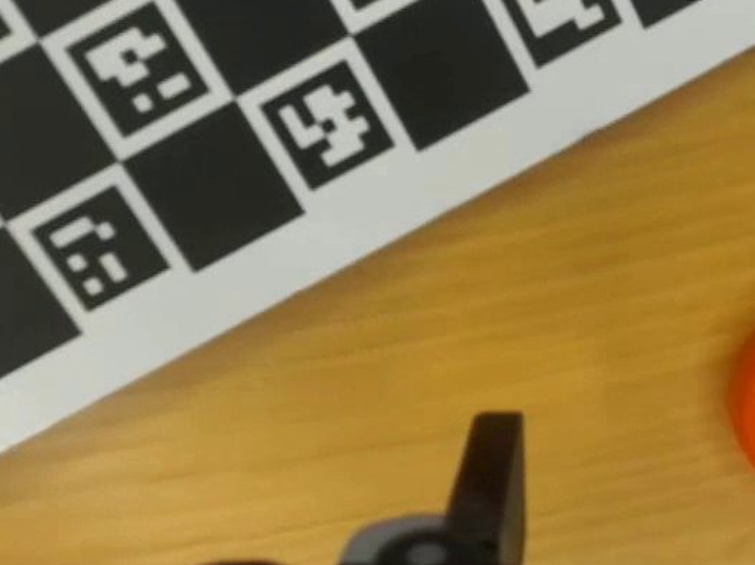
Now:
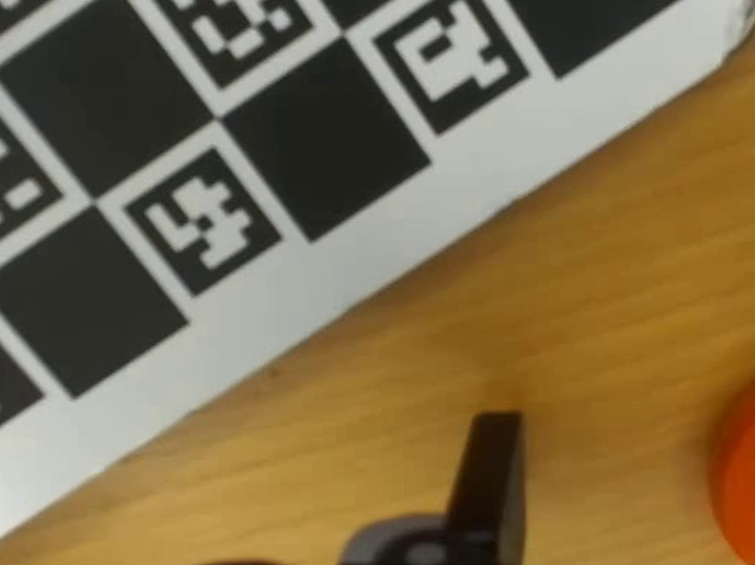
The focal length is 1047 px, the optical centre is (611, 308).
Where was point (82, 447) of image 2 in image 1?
[195, 320]
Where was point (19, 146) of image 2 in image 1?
[176, 43]
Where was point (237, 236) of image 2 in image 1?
[355, 139]
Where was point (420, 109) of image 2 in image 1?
[525, 43]
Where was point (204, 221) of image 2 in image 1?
[328, 124]
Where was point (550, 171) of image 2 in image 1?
[630, 107]
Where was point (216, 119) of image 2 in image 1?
[349, 35]
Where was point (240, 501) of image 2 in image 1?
[315, 385]
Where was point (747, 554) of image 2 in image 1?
out of view
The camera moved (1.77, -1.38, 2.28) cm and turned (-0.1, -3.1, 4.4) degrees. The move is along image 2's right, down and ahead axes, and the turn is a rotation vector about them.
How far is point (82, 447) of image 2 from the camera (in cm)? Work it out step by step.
In image 1: (195, 320)
Lens distortion: small
Without the rotation = (195, 320) rotated by (0.1, 3.1, -4.4) degrees = (261, 347)
Shift in x = 261 - 82 = 179 px
Pixels from centre = 261 - 611 = -350 px
Depth = (focal length * move right - pixels from centre * move ahead) / shift = (1047 * 1.77 - (-350) * 2.28) / 179 = (1853.19 - (-798)) / 179 = 2651.19 / 179 = 14.8 cm
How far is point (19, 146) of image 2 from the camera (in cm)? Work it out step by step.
In image 1: (176, 43)
Lens distortion: small
Without the rotation = (176, 43) rotated by (0.1, 3.1, -4.4) degrees = (222, 78)
Shift in x = 222 - 19 = 203 px
Pixels from centre = 222 - 611 = -389 px
Depth = (focal length * move right - pixels from centre * move ahead) / shift = (1047 * 1.77 - (-389) * 2.28) / 203 = (1853.19 - (-886.92)) / 203 = 2740.11 / 203 = 13.5 cm
